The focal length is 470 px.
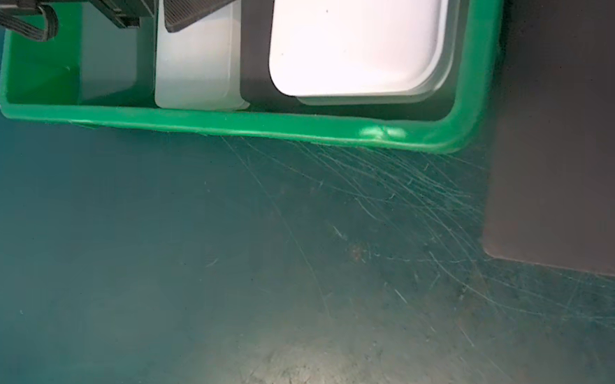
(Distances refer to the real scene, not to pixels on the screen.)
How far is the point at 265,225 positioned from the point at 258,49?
0.334 ft

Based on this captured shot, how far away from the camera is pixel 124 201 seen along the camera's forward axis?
1.243 ft

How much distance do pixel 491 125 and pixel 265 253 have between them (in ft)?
0.494

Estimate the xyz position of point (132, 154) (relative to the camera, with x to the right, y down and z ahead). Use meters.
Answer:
(-0.144, -0.028, 0.378)

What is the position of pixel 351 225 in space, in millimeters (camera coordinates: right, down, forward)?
(25, 19, 283)

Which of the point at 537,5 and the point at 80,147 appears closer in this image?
the point at 537,5

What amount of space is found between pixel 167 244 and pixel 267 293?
0.318 ft

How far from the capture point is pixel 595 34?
0.698ft

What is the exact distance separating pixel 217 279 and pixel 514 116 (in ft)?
0.678

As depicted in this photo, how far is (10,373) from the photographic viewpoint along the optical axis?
0.438m

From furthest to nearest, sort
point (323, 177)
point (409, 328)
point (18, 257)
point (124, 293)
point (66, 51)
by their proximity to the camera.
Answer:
point (18, 257) > point (66, 51) > point (124, 293) > point (323, 177) > point (409, 328)

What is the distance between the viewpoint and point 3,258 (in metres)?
0.457

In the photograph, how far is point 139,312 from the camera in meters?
0.360

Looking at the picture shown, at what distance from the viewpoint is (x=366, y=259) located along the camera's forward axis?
0.906 ft

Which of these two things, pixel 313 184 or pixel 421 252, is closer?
pixel 421 252

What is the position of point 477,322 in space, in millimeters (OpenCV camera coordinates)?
(87, 64, 244)

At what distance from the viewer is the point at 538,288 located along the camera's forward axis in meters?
0.234

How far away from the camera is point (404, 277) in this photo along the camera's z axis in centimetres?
26.5

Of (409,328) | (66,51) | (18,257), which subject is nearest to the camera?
(409,328)

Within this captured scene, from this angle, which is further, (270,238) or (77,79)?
(77,79)

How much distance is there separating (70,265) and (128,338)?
93 mm

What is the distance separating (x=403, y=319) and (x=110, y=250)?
25.2 cm

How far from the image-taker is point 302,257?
29.6 cm
